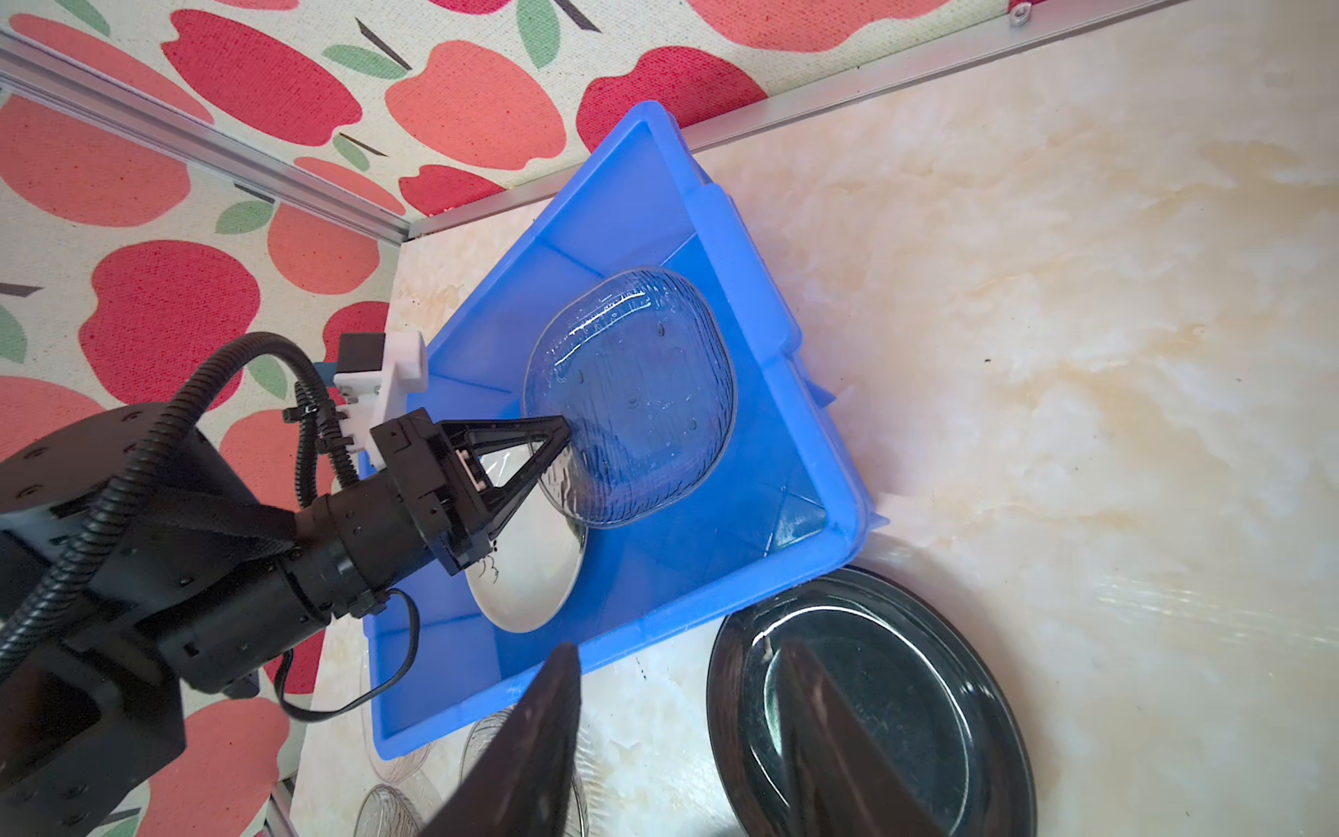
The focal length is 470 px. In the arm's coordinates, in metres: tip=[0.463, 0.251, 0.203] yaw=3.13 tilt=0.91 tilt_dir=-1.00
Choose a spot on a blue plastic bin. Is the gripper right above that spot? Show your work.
Blue plastic bin: pixel (774, 521)
Going straight down, the gripper lands at: (873, 585)
Gap right in the picture: about -0.054 m
Gap up in the picture: about 0.029 m
Picture right, in the arm's axes = (cos(yaw), sin(yaw)) = (cos(3.13), sin(3.13)) = (-1.000, 0.012)
Picture up, in the arm's axes = (-sin(yaw), cos(yaw)) = (-0.012, -1.000)
Move = gap right * picture right + gap up * picture up = -0.054 * (-1.000, 0.012) + 0.029 * (-0.012, -1.000) = (0.054, -0.030) m
New position = tip + move = (0.463, 0.251) + (0.054, -0.030) = (0.517, 0.221) m
Distance to move = sqrt(0.054^2 + (-0.030)^2) = 0.062 m
Lined up (within 0.02 m)? 0.062 >= 0.02, so no
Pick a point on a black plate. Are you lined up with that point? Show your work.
Black plate: pixel (909, 672)
Going straight down, the gripper lands at: (873, 585)
Gap right in the picture: about 0.009 m
Gap up in the picture: about -0.037 m
Picture right, in the arm's axes = (cos(yaw), sin(yaw)) = (cos(3.13), sin(3.13)) = (-1.000, 0.012)
Picture up, in the arm's axes = (-sin(yaw), cos(yaw)) = (-0.012, -1.000)
Move = gap right * picture right + gap up * picture up = 0.009 * (-1.000, 0.012) + (-0.037) * (-0.012, -1.000) = (-0.009, 0.037) m
New position = tip + move = (0.463, 0.251) + (-0.009, 0.037) = (0.454, 0.288) m
Distance to move = sqrt((-0.009)^2 + 0.037^2) = 0.038 m
Lined up (within 0.02 m)? 0.038 >= 0.02, so no
